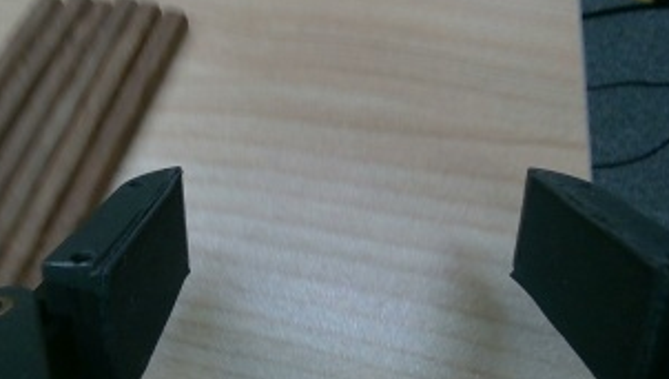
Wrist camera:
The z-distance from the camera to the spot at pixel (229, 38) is 146mm.
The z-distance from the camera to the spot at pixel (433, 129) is 137mm.
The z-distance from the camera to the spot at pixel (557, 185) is 88mm.
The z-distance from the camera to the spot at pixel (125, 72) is 131mm.
